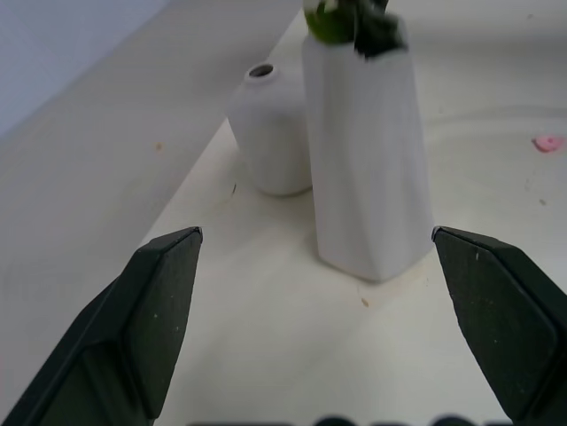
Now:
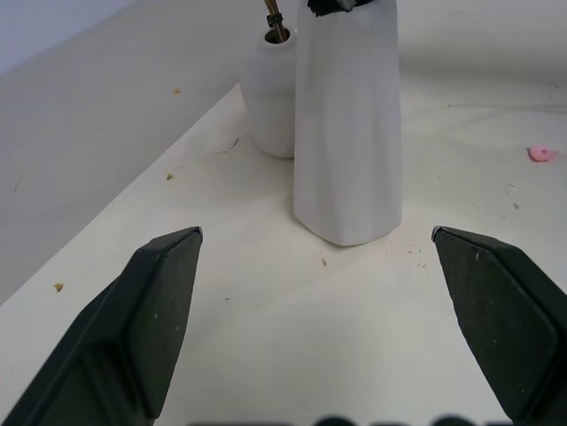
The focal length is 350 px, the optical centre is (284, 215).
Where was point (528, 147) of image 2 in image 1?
[534, 138]
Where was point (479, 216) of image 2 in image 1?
[508, 219]
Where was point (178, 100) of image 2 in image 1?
[163, 154]
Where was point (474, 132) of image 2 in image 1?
[474, 134]
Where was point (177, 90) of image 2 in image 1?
[160, 144]
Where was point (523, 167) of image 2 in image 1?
[534, 160]
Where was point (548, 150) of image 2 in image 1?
[554, 138]
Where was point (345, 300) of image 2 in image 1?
[397, 339]
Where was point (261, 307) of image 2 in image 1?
[309, 365]
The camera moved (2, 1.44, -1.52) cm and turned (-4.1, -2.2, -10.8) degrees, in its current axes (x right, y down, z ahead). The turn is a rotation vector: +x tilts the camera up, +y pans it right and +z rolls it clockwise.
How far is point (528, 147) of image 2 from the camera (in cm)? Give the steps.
Same point in image 1: (534, 138)
Lens distortion: small
Without the rotation = (534, 138) rotated by (4.1, 2.2, 10.8) degrees = (572, 161)
Disparity in x = 572 - 528 = 44 px
Pixels from centre = 572 - 284 = 288 px
Depth = (focal length * move right - pixels from centre * move ahead) / disparity = (350 * 2 - 288 * (-1.52)) / 44 = (700 - (-437.76)) / 44 = 1137.76 / 44 = 25.9 cm
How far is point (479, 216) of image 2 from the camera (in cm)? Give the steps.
Same point in image 1: (508, 219)
Lens distortion: small
Without the rotation = (508, 219) rotated by (4.1, 2.2, 10.8) degrees = (524, 238)
Disparity in x = 524 - 479 = 45 px
Pixels from centre = 524 - 284 = 240 px
Depth = (focal length * move right - pixels from centre * move ahead) / disparity = (350 * 2 - 240 * (-1.52)) / 45 = (700 - (-364.8)) / 45 = 1064.8 / 45 = 23.7 cm
